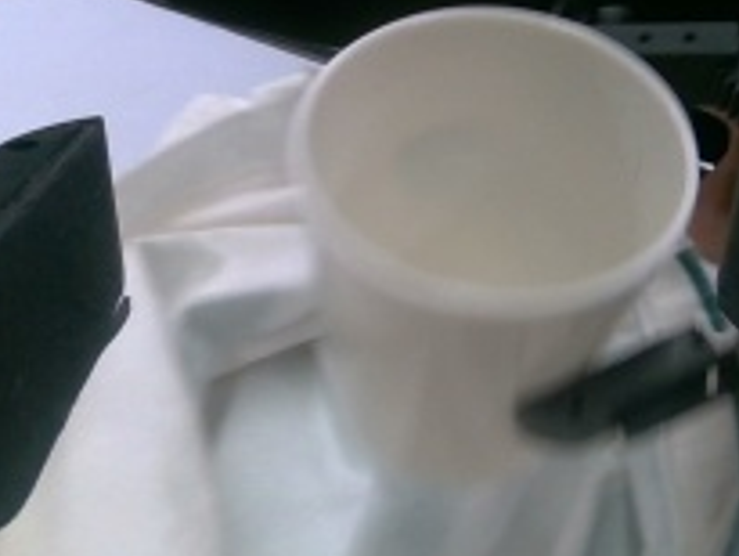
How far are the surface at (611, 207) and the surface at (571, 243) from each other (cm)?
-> 1.4 centimetres
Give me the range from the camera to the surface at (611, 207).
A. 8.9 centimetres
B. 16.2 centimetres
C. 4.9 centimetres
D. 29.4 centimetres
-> B.
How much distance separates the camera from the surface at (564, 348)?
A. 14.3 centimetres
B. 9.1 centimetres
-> A.
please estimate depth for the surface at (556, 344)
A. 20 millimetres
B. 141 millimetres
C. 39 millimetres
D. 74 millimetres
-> B.
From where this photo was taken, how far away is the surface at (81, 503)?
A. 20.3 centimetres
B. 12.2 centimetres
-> A.
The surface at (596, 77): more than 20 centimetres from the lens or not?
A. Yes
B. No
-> B.
